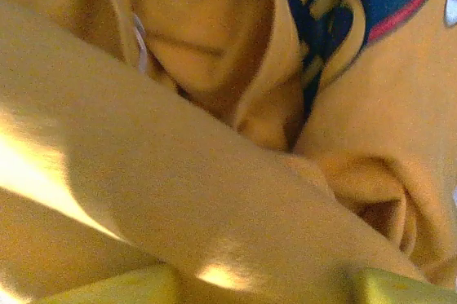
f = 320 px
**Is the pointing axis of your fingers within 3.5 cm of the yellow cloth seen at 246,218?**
yes

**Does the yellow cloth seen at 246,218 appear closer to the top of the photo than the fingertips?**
yes

